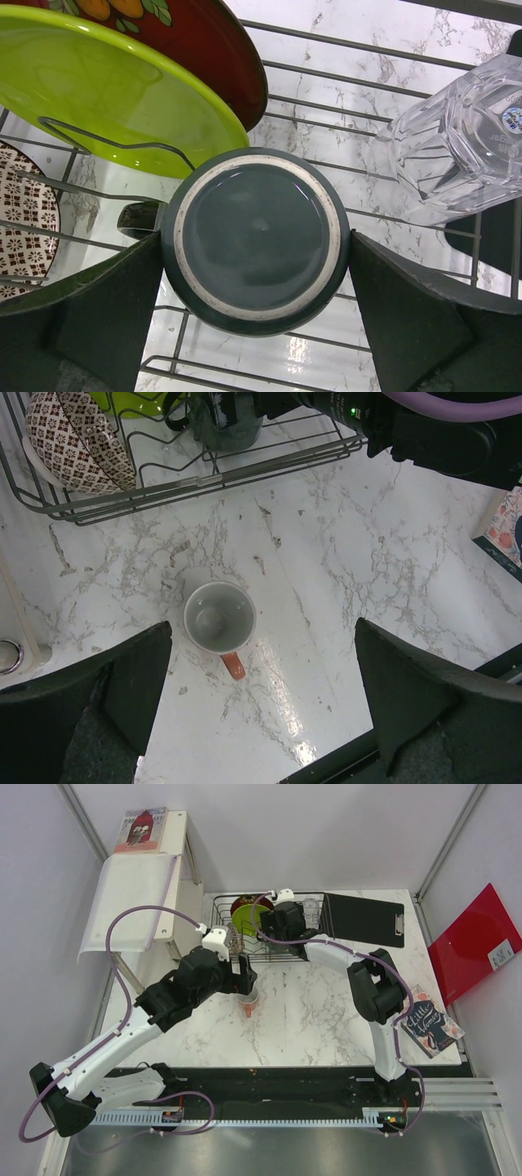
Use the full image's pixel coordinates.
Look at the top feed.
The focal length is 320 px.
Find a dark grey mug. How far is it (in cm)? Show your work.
Position in the image: (258, 236)
Opposite edges: (189, 309), (323, 175)
Size in pixels = sqrt((323 - 189)^2 + (309 - 175)^2) = 190 px
Physical size: about 7.8 cm
Distance = focal length * physical size / size in pixels = 320 * 7.8 / 190 = 13.1 cm
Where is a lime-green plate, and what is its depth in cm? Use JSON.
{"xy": [106, 90], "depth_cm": 14.6}
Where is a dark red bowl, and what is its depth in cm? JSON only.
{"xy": [233, 57], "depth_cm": 15.3}
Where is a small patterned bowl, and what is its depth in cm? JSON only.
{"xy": [24, 219], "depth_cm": 21.1}
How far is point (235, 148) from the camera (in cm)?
17.4
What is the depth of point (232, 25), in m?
0.14
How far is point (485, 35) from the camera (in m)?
0.29
